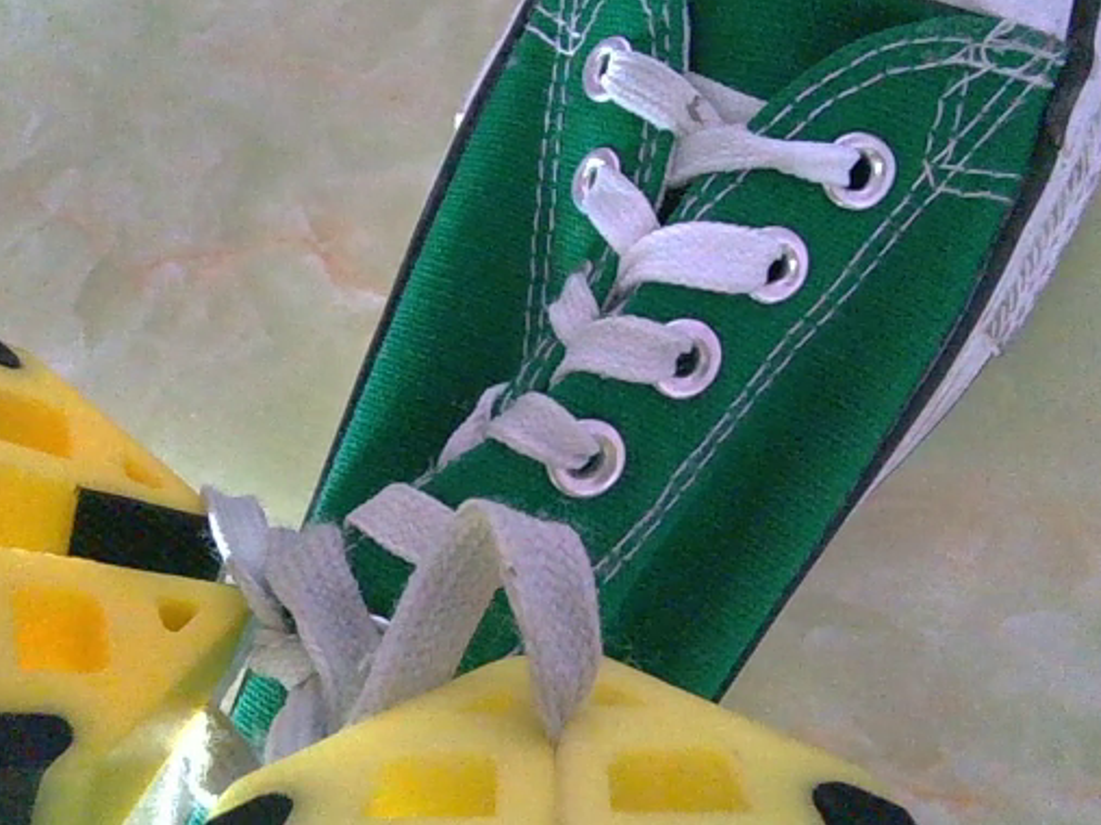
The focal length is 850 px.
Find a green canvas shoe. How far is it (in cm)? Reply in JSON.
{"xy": [774, 168], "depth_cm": 10.6}
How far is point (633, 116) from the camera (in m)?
0.120
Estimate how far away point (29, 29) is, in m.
0.208
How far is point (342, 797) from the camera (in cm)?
6.4
